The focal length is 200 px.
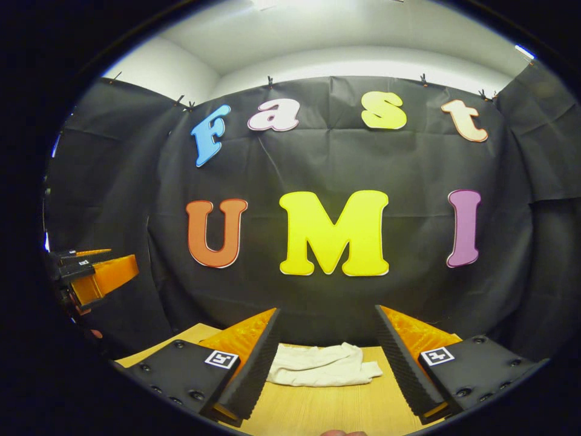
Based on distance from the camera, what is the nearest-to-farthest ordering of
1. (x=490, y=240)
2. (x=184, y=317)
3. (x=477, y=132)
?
(x=490, y=240), (x=477, y=132), (x=184, y=317)

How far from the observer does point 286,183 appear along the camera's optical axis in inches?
26.07

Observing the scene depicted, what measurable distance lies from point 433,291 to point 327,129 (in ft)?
2.52

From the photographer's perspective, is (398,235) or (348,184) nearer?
(398,235)

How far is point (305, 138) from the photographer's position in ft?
2.21

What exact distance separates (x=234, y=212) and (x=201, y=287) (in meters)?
0.38

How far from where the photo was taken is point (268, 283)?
24.81 inches

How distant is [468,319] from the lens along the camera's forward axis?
1.303 feet

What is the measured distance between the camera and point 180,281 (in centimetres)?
74.6

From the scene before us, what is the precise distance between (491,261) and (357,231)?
560 mm

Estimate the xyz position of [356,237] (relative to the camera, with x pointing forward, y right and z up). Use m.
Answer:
(0.566, 0.200, -0.066)

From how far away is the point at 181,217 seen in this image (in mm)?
774

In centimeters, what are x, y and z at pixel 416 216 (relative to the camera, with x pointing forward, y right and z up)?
(52.2, 39.5, 0.8)

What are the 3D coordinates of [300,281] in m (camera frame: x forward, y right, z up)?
(0.598, 0.027, -0.234)

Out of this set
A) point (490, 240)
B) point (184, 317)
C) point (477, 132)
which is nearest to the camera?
point (490, 240)

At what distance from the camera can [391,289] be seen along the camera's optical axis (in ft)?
1.67

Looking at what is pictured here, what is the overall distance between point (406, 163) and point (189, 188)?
0.88 metres

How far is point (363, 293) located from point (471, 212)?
0.51 meters

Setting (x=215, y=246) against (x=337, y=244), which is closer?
(x=337, y=244)

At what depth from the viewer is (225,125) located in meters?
0.78

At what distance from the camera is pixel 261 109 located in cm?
74.4

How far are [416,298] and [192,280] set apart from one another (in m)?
0.87
